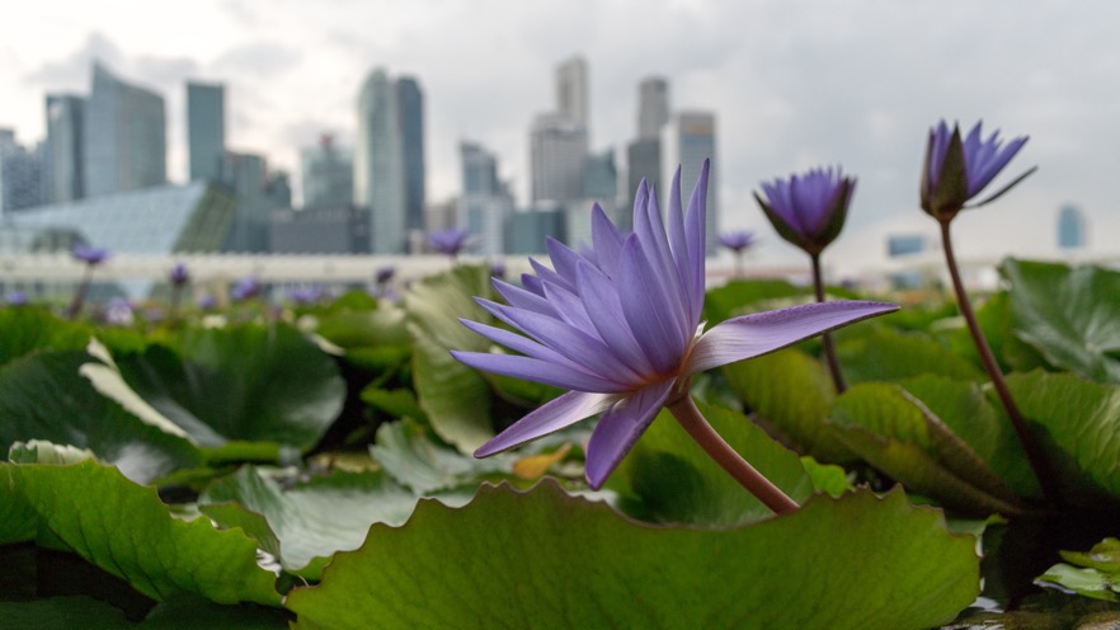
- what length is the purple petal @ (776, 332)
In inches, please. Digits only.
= 2.2
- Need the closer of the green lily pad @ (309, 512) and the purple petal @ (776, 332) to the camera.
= purple petal
